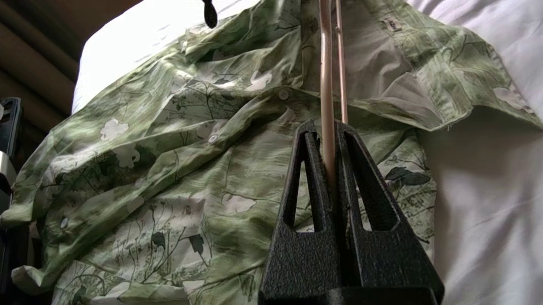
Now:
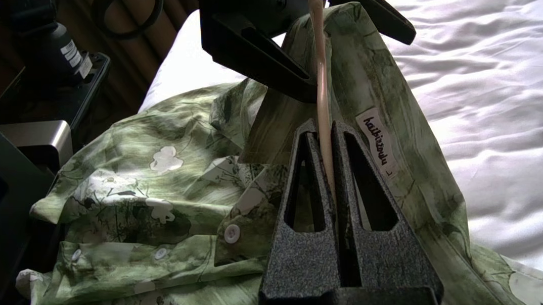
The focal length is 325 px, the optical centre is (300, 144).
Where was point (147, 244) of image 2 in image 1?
[124, 184]
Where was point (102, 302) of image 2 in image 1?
[104, 236]
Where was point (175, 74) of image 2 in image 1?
[92, 83]
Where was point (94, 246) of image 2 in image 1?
[78, 208]
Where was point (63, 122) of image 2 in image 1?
out of view
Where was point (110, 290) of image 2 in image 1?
[108, 220]
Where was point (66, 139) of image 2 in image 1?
[7, 164]
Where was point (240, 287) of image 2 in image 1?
[210, 166]
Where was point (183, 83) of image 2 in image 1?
[103, 84]
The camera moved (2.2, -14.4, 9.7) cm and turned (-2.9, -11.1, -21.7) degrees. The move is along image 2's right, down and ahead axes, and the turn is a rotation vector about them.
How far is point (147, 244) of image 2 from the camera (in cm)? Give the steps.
Match in image 1: (124, 184)
Lens distortion: small
Without the rotation = (124, 184) rotated by (2.9, 11.1, 21.7) degrees = (198, 114)
Parallax in y = 114 - 244 = -130 px
Pixels from centre = 114 - 144 = -30 px
Depth = (focal length * move down - pixels from centre * move ahead) / parallax = (325 * (-14.4) - (-30) * 9.7) / (-130) = (-4680 - (-291)) / (-130) = -4389 / (-130) = 33.8 cm
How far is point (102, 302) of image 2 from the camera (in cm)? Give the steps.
Match in image 1: (104, 236)
Lens distortion: small
Without the rotation = (104, 236) rotated by (2.9, 11.1, 21.7) degrees = (167, 151)
Parallax in y = 151 - 302 = -151 px
Pixels from centre = 151 - 144 = 7 px
Depth = (focal length * move down - pixels from centre * move ahead) / parallax = (325 * (-14.4) - 7 * 9.7) / (-151) = (-4680 - 67.9) / (-151) = -4747.9 / (-151) = 31.4 cm
